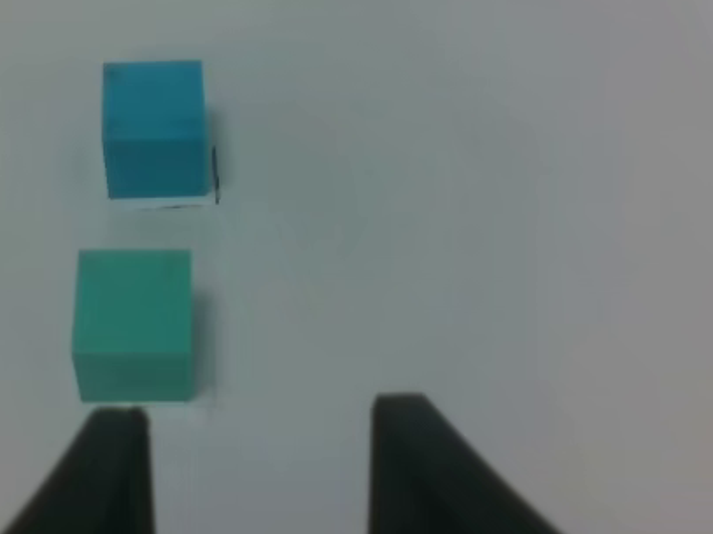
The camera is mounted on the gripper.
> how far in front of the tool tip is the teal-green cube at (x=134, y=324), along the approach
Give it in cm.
The teal-green cube at (x=134, y=324): 21.6 centimetres.
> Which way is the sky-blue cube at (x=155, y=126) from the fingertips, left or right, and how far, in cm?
Should be 1.7 centimetres to the left.
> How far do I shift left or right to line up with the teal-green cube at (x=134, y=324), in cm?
From here, 2.4 centimetres to the left.
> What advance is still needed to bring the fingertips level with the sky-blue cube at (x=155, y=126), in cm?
28.8 centimetres from the fingertips.
